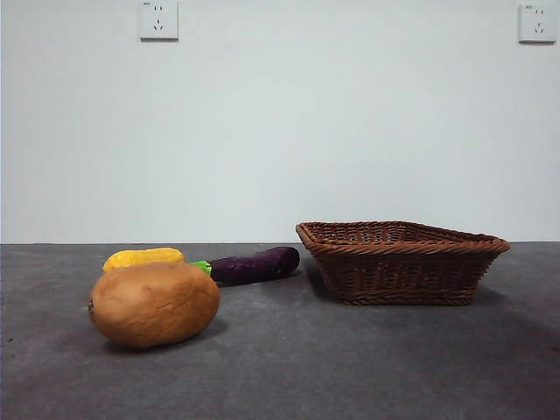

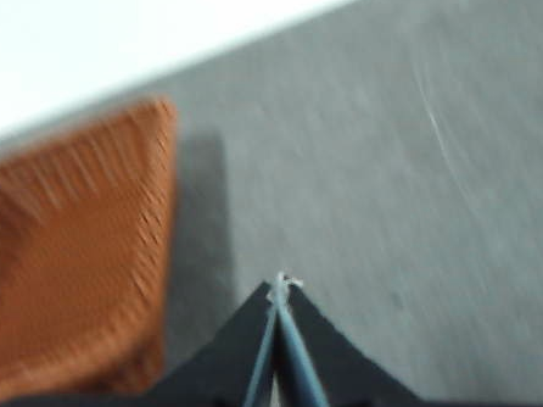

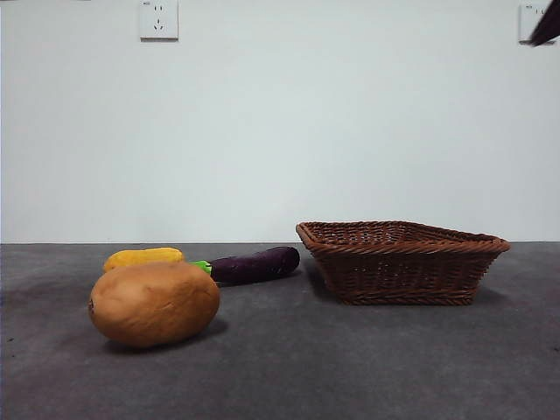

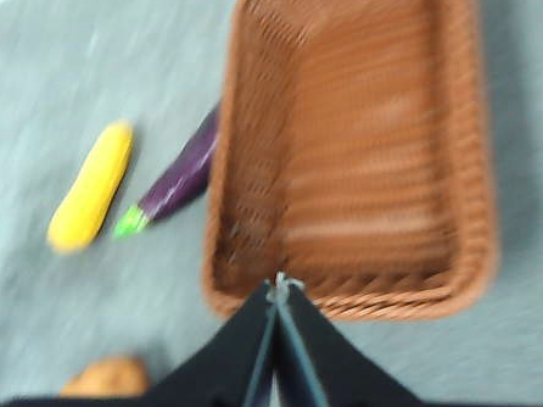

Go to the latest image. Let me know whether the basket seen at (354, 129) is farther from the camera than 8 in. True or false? True.
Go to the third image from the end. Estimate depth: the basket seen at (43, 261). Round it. About 18 in from the camera.
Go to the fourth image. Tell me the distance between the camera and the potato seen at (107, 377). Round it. 17 in, roughly.
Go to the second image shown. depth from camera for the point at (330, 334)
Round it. Around 4 in.
